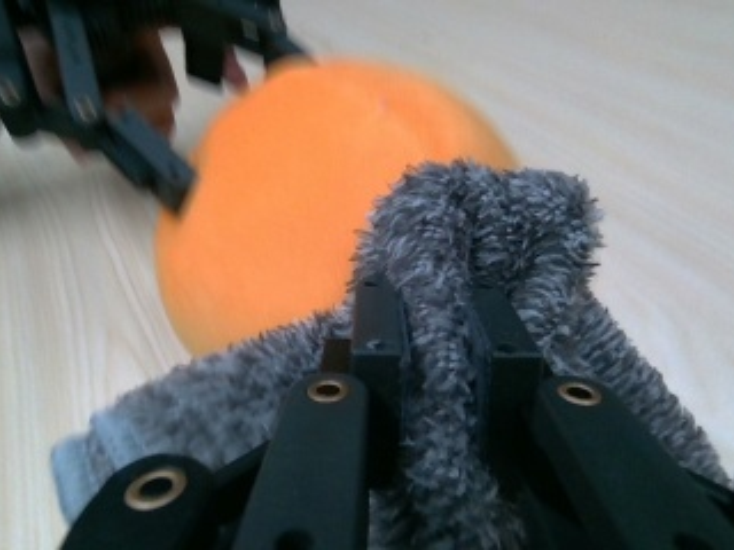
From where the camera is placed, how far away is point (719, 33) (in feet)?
1.032

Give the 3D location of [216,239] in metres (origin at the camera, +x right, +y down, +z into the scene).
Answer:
(-0.046, -0.011, 0.153)

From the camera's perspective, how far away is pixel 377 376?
0.241 ft

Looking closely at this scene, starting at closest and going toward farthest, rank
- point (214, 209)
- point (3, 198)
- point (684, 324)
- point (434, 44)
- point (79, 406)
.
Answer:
point (214, 209) < point (684, 324) < point (79, 406) < point (3, 198) < point (434, 44)

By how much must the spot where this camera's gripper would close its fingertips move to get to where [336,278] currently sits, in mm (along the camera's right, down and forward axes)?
(-18, -6, 5)

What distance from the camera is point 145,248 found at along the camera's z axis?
0.263 metres

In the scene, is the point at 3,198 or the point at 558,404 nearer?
the point at 558,404

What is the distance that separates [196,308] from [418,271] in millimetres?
87

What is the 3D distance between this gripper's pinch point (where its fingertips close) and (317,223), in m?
0.031

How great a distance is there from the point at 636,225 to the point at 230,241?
0.172 m

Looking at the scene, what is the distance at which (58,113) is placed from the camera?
167 mm

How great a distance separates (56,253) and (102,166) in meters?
0.083

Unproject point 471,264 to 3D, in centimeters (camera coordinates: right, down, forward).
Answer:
(2.0, -0.2, 9.8)

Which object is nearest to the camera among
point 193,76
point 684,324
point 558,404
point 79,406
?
point 558,404

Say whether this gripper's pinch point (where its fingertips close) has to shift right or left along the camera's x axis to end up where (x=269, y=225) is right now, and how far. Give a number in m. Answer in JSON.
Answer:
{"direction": "left", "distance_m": 0.038}

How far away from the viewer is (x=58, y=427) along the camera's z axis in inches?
7.69

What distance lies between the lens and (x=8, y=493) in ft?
0.589

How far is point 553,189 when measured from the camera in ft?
0.334

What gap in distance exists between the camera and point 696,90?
0.906 feet

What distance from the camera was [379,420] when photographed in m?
0.075

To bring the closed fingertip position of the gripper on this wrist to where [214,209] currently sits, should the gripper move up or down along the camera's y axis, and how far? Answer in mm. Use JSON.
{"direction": "up", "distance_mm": 27}

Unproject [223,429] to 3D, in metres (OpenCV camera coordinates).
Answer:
(-0.024, 0.026, 0.083)

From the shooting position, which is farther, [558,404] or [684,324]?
[684,324]

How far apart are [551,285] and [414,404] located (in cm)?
3.8

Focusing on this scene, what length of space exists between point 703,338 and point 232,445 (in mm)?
168
